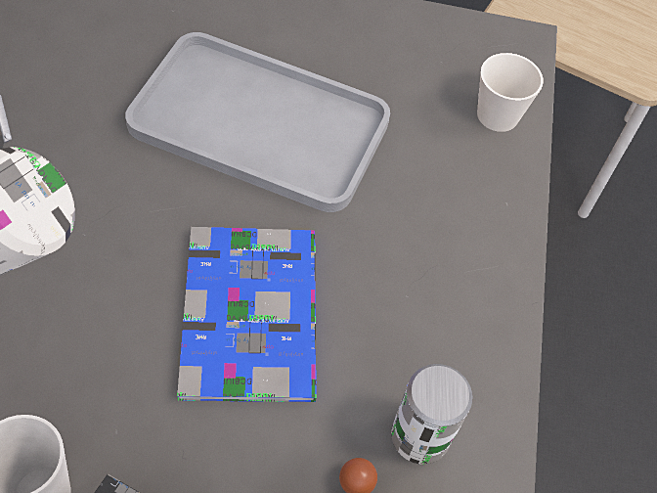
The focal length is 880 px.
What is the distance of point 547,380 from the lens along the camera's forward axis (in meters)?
2.013

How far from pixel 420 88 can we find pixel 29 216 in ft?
2.454

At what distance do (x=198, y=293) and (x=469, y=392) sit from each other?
1.128ft

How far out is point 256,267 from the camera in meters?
1.058

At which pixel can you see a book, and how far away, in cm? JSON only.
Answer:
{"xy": [249, 316], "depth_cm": 102.3}

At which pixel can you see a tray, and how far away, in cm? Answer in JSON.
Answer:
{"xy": [260, 120], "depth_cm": 119.3}

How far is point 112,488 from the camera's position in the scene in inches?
33.28

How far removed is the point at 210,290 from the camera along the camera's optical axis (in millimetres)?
1037

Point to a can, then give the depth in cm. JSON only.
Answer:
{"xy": [430, 413], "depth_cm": 85.8}

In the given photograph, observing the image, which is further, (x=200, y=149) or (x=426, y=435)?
(x=200, y=149)

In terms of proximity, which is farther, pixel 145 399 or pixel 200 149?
pixel 200 149

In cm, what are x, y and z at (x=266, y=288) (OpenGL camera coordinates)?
(-7.3, -4.9, -104.4)

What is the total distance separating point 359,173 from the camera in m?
1.137

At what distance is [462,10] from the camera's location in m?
1.345

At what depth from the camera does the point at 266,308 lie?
1.030 meters

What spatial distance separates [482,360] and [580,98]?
5.438ft

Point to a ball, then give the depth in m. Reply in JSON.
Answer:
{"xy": [358, 476], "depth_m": 0.904}

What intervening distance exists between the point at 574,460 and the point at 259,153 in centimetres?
114.3

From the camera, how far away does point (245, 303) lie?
3.383ft

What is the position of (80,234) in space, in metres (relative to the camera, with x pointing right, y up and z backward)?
(-0.300, 0.015, -1.080)
